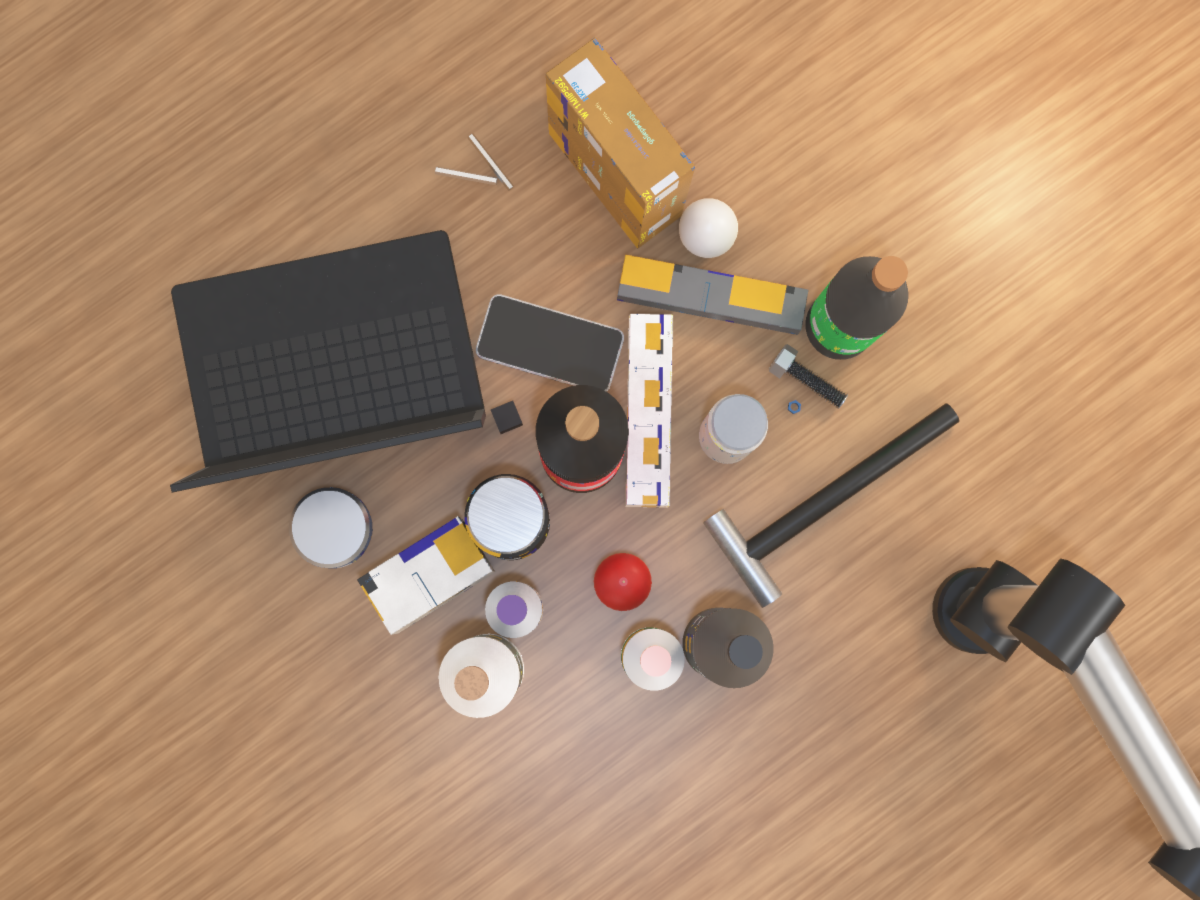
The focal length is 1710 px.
Query: How distant is the box at (617, 143) from the bottle at (514, 609)?
Result: Roughly 0.46 meters in a straight line.
Query: Can I get the width of the bottle at (514, 609)?
Result: 0.06 meters
